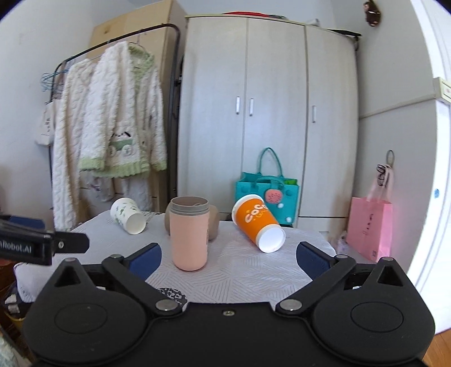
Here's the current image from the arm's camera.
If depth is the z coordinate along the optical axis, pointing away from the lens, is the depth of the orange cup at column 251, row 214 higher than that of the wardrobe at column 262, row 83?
no
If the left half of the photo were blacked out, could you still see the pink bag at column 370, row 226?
yes
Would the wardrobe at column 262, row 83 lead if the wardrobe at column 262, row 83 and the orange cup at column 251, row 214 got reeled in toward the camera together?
no
